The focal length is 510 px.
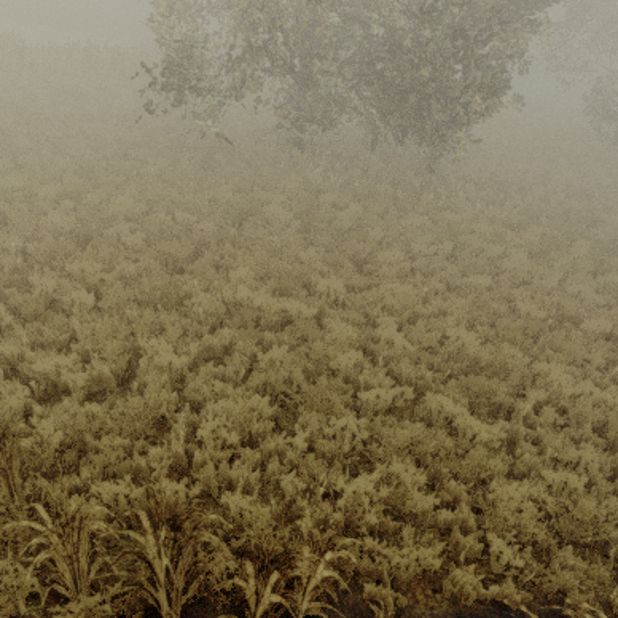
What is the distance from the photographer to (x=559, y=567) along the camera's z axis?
5223 mm

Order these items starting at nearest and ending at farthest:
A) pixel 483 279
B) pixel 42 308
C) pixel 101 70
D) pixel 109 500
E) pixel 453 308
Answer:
pixel 109 500 < pixel 42 308 < pixel 453 308 < pixel 483 279 < pixel 101 70

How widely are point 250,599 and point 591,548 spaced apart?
4.34 m

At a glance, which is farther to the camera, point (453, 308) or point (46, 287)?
point (453, 308)

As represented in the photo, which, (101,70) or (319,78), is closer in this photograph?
(319,78)

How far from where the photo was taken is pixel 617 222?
59.5 ft

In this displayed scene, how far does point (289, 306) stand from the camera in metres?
9.07

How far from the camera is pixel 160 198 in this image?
13605mm

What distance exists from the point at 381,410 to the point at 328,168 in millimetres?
13521

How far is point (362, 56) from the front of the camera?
1815 cm

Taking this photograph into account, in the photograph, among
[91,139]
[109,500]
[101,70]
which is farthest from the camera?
[101,70]

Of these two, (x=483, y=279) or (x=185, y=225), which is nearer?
(x=483, y=279)

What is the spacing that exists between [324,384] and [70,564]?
3751 millimetres

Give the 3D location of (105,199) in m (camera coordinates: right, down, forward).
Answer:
(-5.07, -2.62, 13.09)

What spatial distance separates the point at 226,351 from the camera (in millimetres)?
8332

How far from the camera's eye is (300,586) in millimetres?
4328

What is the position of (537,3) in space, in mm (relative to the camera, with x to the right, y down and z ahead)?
(7042, -9236, 17282)

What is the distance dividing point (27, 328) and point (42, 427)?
2.76 metres

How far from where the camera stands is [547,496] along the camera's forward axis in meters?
6.02

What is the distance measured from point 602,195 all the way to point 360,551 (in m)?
20.6

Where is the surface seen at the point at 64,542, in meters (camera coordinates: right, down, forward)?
(-2.00, 1.91, 3.91)

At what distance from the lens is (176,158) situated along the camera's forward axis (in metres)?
17.9

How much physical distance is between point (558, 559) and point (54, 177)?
14.7 metres
